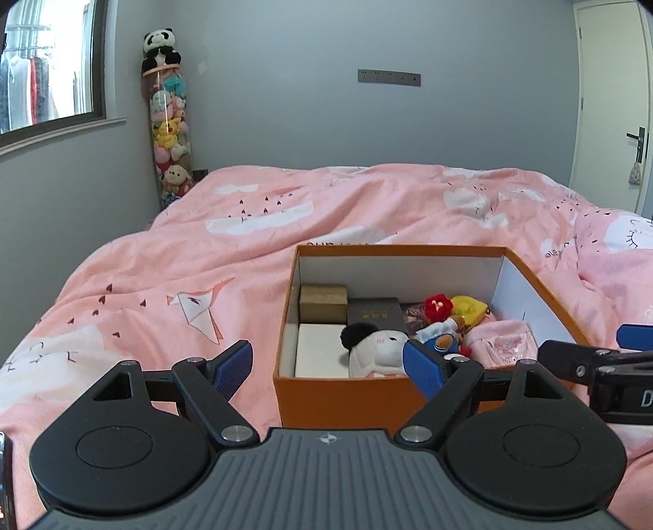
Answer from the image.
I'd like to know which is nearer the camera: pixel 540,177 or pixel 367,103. pixel 540,177
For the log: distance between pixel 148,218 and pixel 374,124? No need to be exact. 1.7 meters
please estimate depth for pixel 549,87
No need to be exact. 1.6 meters
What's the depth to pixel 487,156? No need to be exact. 1.9 meters
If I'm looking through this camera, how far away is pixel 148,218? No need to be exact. 1.8 meters
